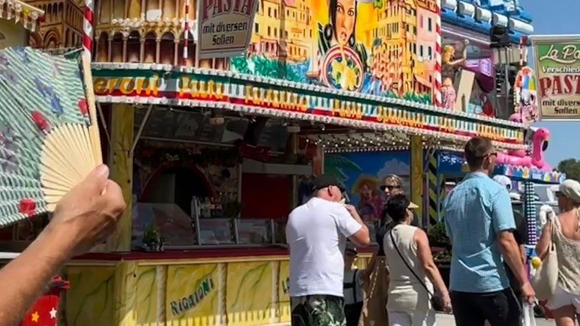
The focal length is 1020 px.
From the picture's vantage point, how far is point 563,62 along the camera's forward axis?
16.9 meters

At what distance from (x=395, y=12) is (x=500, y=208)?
1073 centimetres

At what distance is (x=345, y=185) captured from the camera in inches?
830

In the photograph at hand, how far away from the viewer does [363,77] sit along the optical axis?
16345 millimetres

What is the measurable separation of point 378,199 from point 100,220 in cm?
1675

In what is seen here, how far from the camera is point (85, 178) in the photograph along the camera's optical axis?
5.87 feet

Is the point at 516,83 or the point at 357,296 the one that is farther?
the point at 516,83

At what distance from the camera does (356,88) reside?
16.1 m

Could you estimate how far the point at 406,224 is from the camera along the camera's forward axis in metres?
9.14

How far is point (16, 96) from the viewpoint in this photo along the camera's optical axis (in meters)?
2.00

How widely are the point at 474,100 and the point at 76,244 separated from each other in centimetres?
2060

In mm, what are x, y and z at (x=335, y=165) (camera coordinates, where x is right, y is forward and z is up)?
(939, 21141, -55)

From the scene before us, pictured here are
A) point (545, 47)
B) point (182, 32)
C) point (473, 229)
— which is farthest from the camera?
point (545, 47)

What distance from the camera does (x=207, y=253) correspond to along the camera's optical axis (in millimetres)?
12622

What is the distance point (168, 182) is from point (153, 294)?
446cm

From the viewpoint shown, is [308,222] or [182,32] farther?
[182,32]

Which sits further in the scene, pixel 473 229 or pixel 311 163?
pixel 311 163

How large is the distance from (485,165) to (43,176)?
5.57 metres

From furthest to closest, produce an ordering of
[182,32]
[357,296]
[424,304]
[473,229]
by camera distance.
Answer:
1. [182,32]
2. [357,296]
3. [424,304]
4. [473,229]

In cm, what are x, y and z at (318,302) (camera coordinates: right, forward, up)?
(22, 777, -105)

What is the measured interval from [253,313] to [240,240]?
1.83 meters

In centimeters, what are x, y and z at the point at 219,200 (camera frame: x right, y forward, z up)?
(-112, 1643, -59)

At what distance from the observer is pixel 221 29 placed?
11792mm
